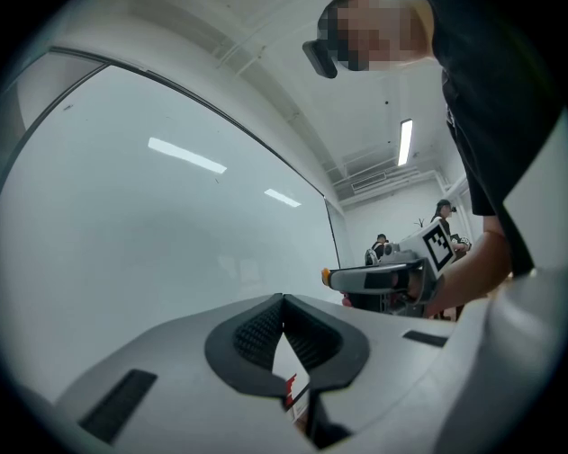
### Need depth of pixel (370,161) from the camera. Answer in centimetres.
276.1 cm.

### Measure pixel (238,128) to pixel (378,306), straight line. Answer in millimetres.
576 mm.

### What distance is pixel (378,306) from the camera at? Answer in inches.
6.4 in.

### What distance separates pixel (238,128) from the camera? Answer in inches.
14.9 in.

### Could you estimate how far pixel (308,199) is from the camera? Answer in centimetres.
68.3 cm.

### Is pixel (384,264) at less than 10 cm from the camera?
No.

